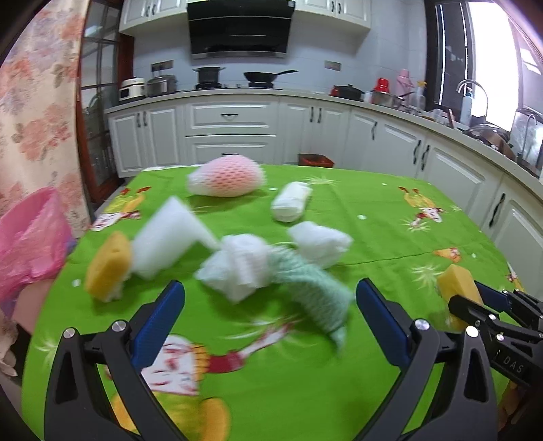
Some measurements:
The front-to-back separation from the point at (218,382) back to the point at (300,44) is 136 cm.
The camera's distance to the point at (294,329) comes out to 16 cm.
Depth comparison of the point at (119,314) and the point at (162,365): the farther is the point at (119,314).
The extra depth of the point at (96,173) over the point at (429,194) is 103 cm.
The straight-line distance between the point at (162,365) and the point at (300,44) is 234 cm.
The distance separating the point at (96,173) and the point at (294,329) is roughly 220 cm.
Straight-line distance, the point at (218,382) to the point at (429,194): 57 cm.
